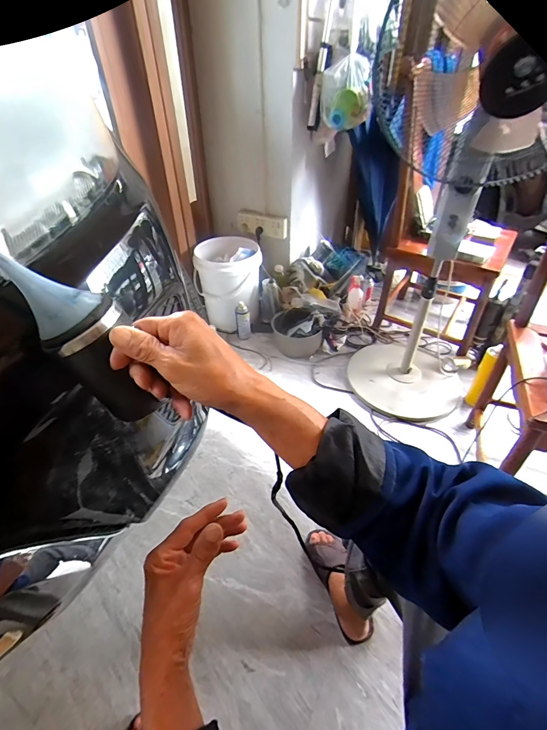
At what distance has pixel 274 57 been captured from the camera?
46.70 inches

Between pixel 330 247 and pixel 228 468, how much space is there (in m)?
1.176

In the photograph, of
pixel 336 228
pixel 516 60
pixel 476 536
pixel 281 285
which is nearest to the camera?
pixel 476 536

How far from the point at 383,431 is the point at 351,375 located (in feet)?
0.876

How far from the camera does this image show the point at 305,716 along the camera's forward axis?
2.288ft

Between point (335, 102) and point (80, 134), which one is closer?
point (80, 134)

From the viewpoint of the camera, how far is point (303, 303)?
1.578m

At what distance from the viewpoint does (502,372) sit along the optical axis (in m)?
1.019

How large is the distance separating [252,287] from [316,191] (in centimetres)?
53.9

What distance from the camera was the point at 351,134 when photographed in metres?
1.456

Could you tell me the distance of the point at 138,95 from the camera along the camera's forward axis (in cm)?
113.9

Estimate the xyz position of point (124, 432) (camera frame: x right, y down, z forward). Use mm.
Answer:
(-216, 98, 509)

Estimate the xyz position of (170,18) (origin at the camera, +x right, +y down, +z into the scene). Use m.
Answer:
(-0.333, -1.122, 1.139)

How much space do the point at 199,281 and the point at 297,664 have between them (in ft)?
4.443

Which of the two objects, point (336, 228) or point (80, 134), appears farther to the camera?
point (336, 228)

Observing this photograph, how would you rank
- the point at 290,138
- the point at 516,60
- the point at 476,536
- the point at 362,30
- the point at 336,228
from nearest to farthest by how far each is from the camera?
1. the point at 476,536
2. the point at 516,60
3. the point at 362,30
4. the point at 290,138
5. the point at 336,228

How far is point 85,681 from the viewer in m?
0.729

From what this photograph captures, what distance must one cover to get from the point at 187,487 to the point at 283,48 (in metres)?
1.448

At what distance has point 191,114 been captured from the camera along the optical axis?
1361 mm

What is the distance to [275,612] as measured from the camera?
83.6 centimetres

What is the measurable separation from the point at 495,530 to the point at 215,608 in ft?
2.543

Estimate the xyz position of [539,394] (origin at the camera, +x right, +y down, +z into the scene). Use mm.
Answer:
(584, 64, 772)

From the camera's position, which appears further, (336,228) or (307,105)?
(336,228)
